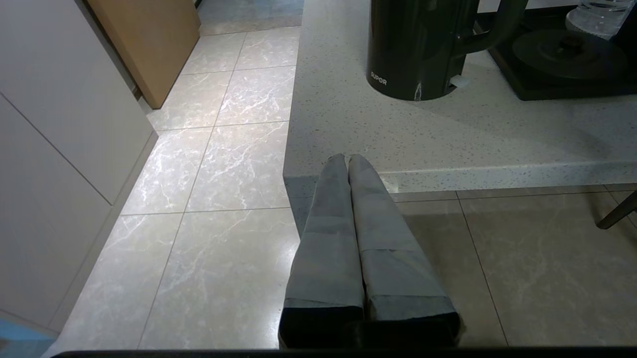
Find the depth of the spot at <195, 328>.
1120 millimetres
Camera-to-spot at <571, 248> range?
1206 millimetres
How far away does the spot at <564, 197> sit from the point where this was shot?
1350 millimetres
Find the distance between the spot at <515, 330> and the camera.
1047 millimetres
